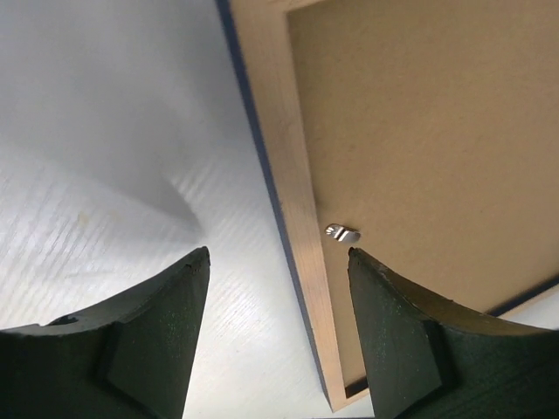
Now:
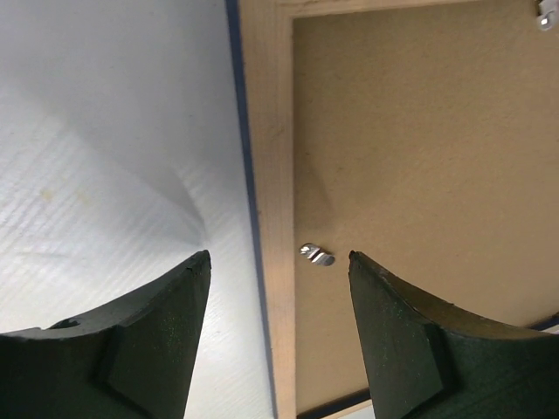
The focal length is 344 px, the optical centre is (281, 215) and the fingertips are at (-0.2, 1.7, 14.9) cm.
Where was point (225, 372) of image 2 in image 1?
[270, 357]
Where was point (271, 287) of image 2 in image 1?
[303, 271]
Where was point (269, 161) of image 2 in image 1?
[283, 152]
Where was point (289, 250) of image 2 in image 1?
[315, 233]
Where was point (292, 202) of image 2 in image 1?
[311, 188]
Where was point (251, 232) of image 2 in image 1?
[276, 221]
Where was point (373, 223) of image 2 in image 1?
[393, 194]
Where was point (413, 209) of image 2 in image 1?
[431, 173]
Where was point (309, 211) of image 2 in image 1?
[328, 193]
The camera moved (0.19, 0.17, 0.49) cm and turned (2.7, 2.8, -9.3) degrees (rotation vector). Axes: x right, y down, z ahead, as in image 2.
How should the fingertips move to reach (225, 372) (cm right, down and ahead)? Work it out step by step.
Match in image 1: (270, 357)
Lens distortion: small
With the camera's turn undone = (270, 357) rotated by (-2.7, -2.8, 9.3) degrees = (228, 372)
Parallax in x = 228 - 225 = 3 px, too small to triangulate
Depth by eye ~ 22.8 cm
Right of the camera = (x - centre x) * depth / focal length = (225 - 281) * 22.8 / 344 = -3.7 cm
Down from the camera = (y - centre y) * depth / focal length = (372 - 215) * 22.8 / 344 = 10.4 cm
Offset = (right, down, depth) - fingertips = (-3.7, 10.4, 22.8) - (-0.2, 1.7, 14.9) = (-3.5, 8.7, 7.9) cm
Between the fingers? no
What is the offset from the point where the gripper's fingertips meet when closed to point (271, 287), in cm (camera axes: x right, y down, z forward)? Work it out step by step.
Match in image 1: (303, 271)
Lens distortion: small
With the camera's turn undone = (303, 271) rotated by (-2.7, -2.8, 9.3) degrees = (276, 289)
Parallax in x = 276 - 271 = 5 px, too small to triangulate
Depth by eye ~ 17.8 cm
Right of the camera = (x - centre x) * depth / focal length = (271 - 281) * 17.8 / 344 = -0.5 cm
Down from the camera = (y - centre y) * depth / focal length = (287 - 215) * 17.8 / 344 = 3.7 cm
Offset = (right, down, depth) - fingertips = (-0.5, 3.7, 17.8) - (-0.2, 1.7, 14.9) = (-0.3, 2.0, 2.9) cm
Between the fingers? no
